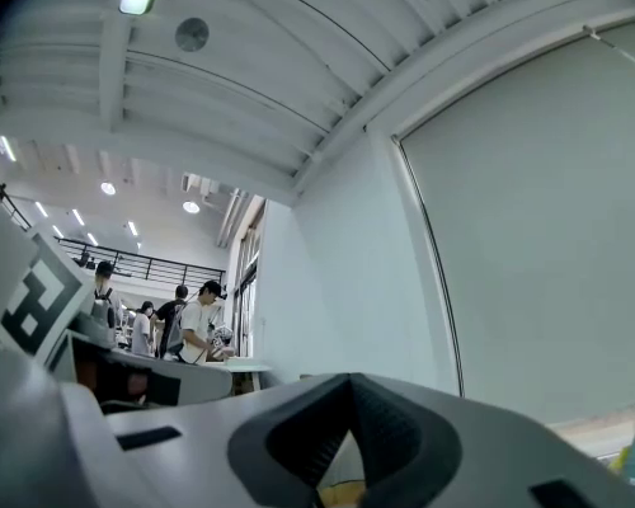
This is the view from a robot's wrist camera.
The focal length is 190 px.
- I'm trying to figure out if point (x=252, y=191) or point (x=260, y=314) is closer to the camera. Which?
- point (x=252, y=191)
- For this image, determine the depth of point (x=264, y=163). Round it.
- 1.9 m
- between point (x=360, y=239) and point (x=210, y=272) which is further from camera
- point (x=210, y=272)
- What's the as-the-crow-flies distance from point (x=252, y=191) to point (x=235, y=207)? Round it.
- 4.0 m
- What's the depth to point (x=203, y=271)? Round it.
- 6.1 m
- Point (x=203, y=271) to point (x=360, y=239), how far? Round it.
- 6.5 m
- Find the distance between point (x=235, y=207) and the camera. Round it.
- 5.4 m
